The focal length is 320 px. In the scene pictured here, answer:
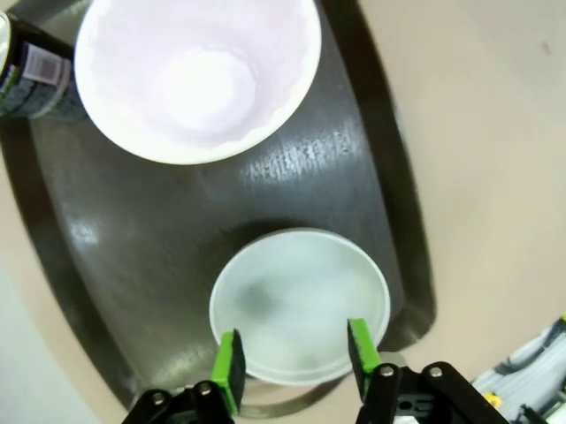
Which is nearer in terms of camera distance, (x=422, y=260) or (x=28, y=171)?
(x=28, y=171)

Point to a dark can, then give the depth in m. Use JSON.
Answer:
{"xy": [26, 66], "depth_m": 0.100}

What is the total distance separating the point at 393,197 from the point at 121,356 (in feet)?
0.843

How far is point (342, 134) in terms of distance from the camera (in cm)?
22.1

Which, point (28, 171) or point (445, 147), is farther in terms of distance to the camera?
point (445, 147)

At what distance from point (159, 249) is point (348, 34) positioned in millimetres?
210

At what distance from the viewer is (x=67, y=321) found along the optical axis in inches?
7.90

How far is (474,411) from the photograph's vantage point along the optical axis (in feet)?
0.221

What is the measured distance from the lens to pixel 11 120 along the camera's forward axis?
0.172 metres

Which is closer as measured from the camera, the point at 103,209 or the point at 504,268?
the point at 103,209

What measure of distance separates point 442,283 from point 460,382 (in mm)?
222

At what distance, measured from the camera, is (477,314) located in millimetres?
293

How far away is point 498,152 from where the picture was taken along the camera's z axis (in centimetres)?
26.6

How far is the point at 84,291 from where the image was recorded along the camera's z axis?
0.215 meters

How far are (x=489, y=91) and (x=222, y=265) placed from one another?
0.989 ft

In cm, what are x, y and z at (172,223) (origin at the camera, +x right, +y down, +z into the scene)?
(-7.3, 0.3, 21.8)

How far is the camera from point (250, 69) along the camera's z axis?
19.0cm

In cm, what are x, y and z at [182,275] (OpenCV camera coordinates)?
(-6.9, 4.1, 22.6)
